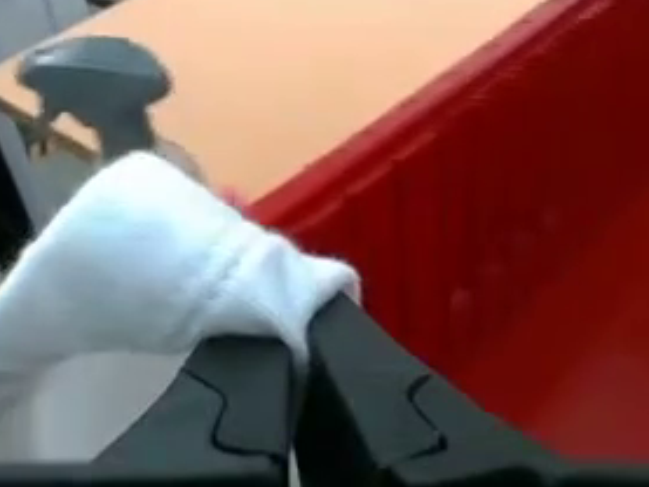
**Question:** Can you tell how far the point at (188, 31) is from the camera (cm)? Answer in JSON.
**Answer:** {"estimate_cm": 91.8}

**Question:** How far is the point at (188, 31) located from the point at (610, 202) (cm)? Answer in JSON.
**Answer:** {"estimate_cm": 56.2}

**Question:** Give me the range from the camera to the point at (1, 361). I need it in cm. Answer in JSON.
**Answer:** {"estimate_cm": 10.3}

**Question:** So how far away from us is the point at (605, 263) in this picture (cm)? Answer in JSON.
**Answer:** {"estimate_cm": 55.8}

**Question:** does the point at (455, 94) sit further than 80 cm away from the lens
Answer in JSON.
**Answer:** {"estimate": false}

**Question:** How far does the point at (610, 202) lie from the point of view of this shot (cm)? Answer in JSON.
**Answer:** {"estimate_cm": 56.2}

